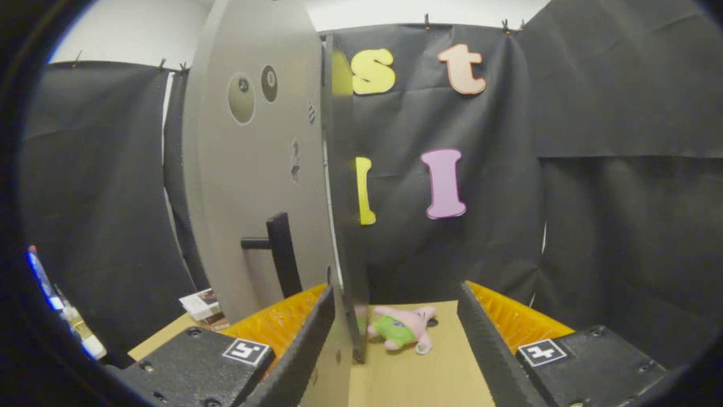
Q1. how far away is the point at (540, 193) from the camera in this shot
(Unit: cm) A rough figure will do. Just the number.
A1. 96

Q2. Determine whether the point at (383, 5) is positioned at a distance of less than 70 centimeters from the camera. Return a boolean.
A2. false

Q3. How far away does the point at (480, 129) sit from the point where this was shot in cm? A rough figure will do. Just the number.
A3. 99

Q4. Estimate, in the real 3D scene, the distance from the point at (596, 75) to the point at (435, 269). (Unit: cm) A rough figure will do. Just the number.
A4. 114

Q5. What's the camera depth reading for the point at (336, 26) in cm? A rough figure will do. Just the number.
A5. 107

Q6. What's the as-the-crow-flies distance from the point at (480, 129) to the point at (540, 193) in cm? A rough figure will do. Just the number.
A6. 43

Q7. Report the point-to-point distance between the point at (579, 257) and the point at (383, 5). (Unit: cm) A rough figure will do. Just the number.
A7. 169

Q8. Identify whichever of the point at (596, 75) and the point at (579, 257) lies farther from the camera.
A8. point at (579, 257)

